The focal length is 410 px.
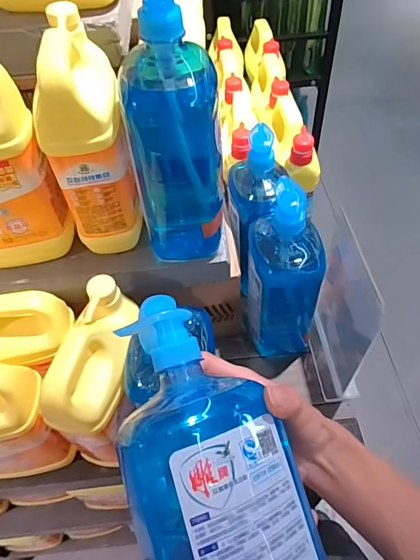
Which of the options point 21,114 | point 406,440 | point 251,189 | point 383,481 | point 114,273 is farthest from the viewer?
point 406,440

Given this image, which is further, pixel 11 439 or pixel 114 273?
pixel 114 273

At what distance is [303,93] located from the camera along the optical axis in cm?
109.7

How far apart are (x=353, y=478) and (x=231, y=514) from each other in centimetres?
13.6

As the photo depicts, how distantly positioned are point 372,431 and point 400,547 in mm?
1250

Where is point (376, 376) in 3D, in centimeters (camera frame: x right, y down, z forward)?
(59.5, 34.0, 146.5)

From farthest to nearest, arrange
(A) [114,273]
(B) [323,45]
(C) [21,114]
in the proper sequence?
(B) [323,45]
(A) [114,273]
(C) [21,114]

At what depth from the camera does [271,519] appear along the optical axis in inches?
9.87

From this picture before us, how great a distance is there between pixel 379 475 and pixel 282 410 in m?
0.128

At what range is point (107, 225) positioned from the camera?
1.440 ft

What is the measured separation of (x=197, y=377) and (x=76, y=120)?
230 mm

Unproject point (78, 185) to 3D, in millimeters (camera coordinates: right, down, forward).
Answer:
(-125, -91, 391)

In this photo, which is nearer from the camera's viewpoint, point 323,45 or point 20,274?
point 20,274

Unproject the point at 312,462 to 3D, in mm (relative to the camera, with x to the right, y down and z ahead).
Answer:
(81, 144, 331)

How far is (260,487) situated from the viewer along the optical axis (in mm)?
254

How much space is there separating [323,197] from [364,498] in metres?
1.968

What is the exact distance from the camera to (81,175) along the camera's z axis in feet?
1.242

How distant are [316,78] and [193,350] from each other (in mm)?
938

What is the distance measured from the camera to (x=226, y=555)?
235 millimetres

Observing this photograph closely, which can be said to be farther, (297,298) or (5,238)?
(297,298)

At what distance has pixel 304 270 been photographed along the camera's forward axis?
474mm

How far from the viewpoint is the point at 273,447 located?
26.9 cm

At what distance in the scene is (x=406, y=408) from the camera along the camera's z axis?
143.2cm
